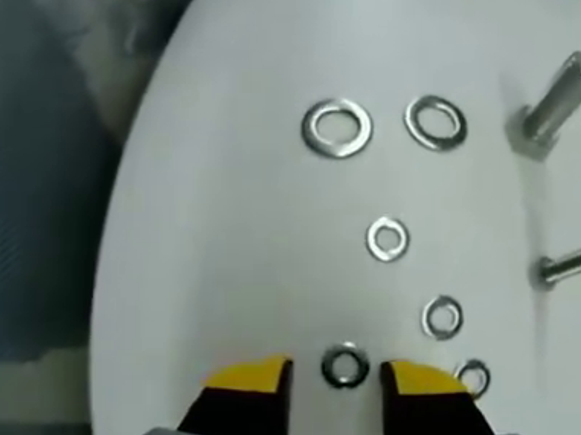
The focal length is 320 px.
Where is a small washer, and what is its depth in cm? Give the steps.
Position in the image: (337, 150)
Endpoints: (302, 128), (371, 128)
Span in pixels = 371 - 302 = 69 px
Actual span ≈ 3.5 cm
Depth = focal length · actual span / span in pixels = 320 · 3.5 / 69 = 16.2 cm
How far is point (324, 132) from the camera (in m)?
0.159
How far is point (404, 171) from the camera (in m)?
0.151
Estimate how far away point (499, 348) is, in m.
0.121
